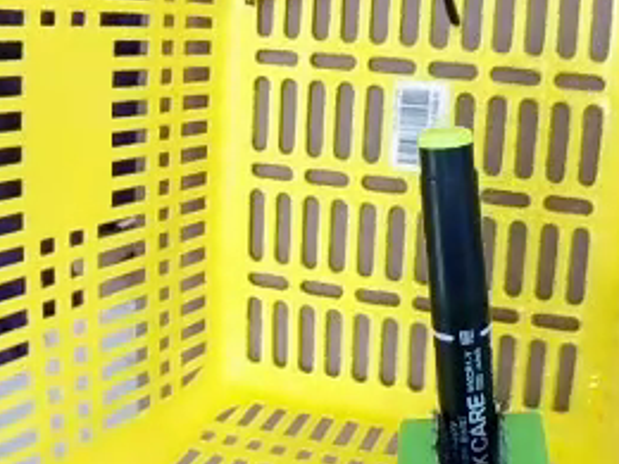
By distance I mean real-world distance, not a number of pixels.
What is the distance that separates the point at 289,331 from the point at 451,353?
30.0 cm

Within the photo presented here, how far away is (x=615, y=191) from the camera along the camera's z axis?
351 mm

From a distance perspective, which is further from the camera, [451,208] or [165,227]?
[165,227]

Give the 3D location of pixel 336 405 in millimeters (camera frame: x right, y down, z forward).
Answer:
(12, 86, 418)

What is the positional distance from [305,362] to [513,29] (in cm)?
19.0

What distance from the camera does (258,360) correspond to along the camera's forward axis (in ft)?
1.423

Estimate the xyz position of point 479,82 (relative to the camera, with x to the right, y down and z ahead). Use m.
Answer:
(0.073, -0.065, 0.363)

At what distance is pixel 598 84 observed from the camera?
34.9cm

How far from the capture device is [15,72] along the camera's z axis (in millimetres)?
288

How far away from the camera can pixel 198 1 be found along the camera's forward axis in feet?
1.259

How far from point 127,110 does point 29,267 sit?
0.267ft

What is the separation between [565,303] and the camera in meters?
0.369

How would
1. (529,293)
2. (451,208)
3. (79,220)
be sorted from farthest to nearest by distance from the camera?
(529,293) > (79,220) > (451,208)

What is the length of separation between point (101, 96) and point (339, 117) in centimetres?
11.4

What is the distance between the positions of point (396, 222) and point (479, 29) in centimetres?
9.5

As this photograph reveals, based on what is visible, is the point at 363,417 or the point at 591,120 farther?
the point at 363,417

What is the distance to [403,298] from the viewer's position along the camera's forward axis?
0.396m

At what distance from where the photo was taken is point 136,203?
360mm

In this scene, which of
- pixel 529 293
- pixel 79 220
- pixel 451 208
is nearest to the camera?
pixel 451 208

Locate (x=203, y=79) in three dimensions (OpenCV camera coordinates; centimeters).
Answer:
(-5.0, -7.1, 39.4)

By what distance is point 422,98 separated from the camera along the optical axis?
37.3 centimetres

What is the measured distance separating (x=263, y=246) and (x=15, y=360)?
0.148 meters

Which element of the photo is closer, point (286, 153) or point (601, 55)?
point (601, 55)
